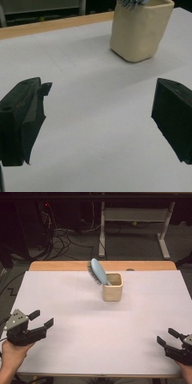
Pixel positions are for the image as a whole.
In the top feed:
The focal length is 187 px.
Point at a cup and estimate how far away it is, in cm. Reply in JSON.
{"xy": [141, 27], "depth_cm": 31.4}
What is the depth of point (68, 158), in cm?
21.9
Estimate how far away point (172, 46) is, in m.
0.437
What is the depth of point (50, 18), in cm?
208.4
